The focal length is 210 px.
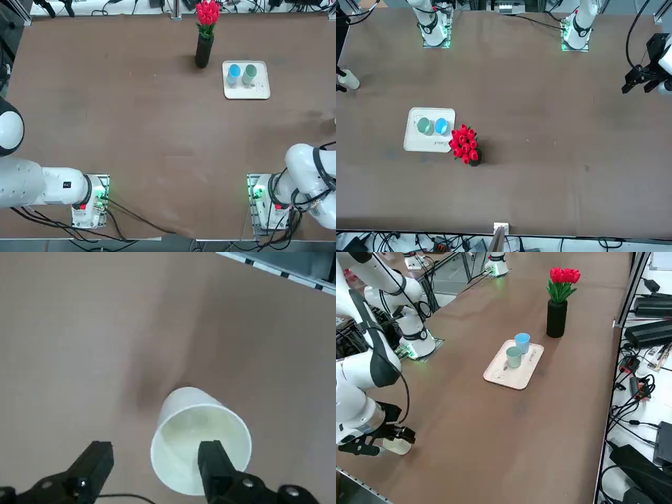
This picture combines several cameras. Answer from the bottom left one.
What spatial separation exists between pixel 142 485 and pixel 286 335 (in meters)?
0.24

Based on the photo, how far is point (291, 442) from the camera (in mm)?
250

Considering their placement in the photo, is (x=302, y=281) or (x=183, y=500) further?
(x=183, y=500)

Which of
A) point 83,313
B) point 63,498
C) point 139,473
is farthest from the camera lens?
point 139,473

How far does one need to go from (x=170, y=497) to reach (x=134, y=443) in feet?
0.29

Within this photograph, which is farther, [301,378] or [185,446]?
[301,378]

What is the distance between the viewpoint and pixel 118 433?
0.24 m

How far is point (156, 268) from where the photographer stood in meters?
0.20

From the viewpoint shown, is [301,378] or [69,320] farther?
[301,378]

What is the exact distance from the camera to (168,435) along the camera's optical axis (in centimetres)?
21.2

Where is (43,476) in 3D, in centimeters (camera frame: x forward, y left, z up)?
(24.4, 14.7, -11.6)

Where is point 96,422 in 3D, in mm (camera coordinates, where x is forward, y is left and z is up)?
(232, 79, -50)

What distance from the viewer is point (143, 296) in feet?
0.67

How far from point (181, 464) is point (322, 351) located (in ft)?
0.64

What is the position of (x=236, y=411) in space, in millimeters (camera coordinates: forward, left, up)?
(238, -79, -39)

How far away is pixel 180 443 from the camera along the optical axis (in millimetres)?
214

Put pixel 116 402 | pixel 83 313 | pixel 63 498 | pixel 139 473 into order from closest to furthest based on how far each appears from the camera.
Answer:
pixel 63 498, pixel 83 313, pixel 116 402, pixel 139 473

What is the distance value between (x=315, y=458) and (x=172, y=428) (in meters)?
0.19

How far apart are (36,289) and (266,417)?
0.909 ft

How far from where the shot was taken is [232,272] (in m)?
0.20

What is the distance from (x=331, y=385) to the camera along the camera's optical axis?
0.24 m

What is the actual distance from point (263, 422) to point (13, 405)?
27.9 cm

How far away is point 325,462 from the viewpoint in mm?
259
